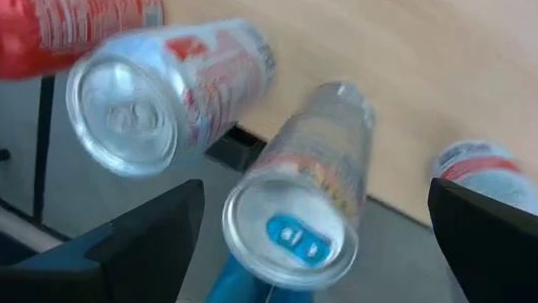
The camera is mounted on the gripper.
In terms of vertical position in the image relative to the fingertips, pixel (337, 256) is further down.
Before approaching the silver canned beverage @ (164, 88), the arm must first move 6.0 cm left and 3.0 cm up.
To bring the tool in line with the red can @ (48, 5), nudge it left.
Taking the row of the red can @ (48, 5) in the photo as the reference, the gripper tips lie below it.
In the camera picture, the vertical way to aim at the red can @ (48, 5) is up.
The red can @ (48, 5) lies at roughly 15.5 cm from the camera.
